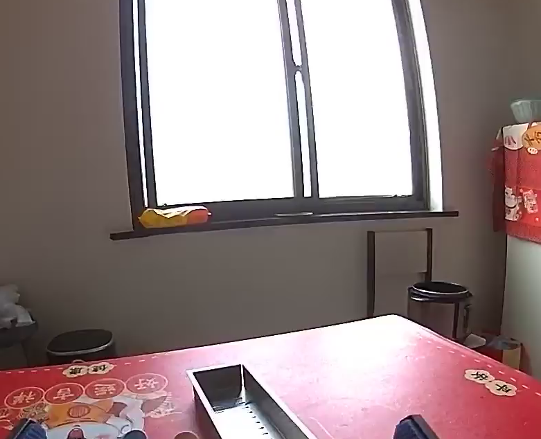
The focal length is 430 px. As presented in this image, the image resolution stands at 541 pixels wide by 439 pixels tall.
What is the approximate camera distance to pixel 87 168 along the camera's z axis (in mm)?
1419

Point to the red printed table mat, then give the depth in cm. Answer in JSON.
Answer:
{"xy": [461, 390], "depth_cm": 58.5}

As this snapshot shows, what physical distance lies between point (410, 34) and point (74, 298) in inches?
80.21

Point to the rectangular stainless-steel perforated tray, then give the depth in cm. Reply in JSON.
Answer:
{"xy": [255, 426], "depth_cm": 52.2}

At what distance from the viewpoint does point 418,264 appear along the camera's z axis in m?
1.912

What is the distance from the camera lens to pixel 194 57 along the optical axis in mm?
1665

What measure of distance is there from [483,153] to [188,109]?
1491 millimetres

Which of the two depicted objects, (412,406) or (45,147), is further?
(45,147)

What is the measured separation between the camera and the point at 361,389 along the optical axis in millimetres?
622

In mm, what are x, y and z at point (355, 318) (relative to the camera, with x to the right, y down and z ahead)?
(377, 419, 1806)

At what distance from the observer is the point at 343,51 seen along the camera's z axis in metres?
1.927

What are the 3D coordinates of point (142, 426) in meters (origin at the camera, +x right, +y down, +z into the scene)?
(-0.174, 0.283, 0.518)

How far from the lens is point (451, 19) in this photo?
1.987m

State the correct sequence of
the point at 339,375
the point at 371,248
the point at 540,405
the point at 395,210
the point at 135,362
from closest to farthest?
the point at 540,405
the point at 339,375
the point at 135,362
the point at 371,248
the point at 395,210

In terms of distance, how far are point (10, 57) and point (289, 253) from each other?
1331mm

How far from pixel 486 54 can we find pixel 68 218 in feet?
7.391

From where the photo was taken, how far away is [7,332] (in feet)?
3.476

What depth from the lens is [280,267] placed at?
1671mm

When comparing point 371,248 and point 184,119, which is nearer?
point 184,119
